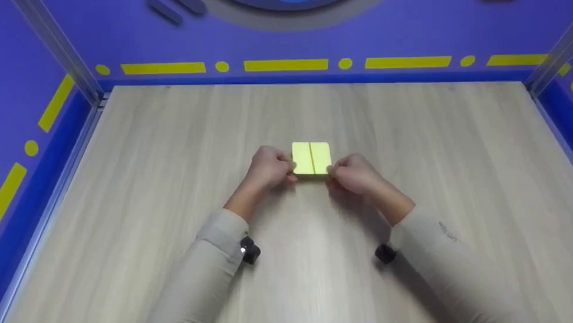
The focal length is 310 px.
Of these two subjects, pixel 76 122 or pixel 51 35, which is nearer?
pixel 51 35

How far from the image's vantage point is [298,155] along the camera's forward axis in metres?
0.668

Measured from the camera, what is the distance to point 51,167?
29.07 inches

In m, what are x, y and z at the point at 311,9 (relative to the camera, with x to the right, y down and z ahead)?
(0.057, -0.340, 0.686)

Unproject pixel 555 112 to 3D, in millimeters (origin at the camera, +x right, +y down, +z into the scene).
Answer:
(700, -128, 811)

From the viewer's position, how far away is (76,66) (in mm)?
782

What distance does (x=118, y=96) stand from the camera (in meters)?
0.832

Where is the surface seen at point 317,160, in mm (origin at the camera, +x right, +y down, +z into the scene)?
(67, -2, 660)

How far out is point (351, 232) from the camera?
0.618 m

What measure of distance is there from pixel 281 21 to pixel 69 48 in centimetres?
51.1

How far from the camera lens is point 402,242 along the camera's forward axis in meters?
0.497

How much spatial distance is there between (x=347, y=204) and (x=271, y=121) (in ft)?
0.921

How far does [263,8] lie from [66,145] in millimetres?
600

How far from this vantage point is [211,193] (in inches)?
26.32

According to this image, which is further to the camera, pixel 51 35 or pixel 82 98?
pixel 82 98

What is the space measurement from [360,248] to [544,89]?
27.22 inches

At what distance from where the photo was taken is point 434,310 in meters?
0.538

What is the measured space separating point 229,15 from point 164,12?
14.3 cm

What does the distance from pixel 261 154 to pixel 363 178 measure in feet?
0.626

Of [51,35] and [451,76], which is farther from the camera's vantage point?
[451,76]

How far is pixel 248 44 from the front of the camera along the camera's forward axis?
2.494 ft
